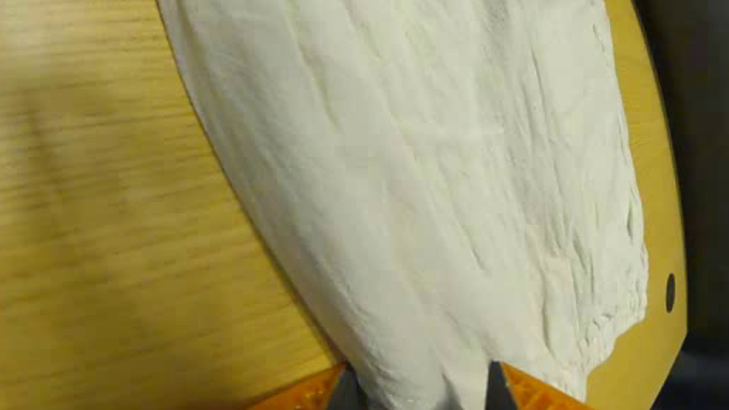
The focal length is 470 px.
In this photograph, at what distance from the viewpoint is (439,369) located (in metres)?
0.16

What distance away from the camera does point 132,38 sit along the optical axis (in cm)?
10.5

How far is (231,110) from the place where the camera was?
12.2 centimetres

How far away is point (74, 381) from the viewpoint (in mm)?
90

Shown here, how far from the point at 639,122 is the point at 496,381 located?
41.3 centimetres

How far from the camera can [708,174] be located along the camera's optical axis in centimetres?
50.8

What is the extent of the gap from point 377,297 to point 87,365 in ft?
0.29

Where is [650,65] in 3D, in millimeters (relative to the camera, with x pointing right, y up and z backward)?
(386, 213, -499)

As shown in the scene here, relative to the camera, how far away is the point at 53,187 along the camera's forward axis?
92mm

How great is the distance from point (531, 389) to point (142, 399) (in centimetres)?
11.1

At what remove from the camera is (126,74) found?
0.343 ft

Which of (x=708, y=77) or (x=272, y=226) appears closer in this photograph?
(x=272, y=226)

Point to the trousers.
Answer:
(385, 27)

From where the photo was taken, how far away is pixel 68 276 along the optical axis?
0.306 ft

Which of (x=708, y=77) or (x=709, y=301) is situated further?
(x=709, y=301)

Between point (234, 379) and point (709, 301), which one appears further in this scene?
point (709, 301)

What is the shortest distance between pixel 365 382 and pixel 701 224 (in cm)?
63.9

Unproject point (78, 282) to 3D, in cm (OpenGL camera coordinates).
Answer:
(-7.2, -2.3, -9.5)
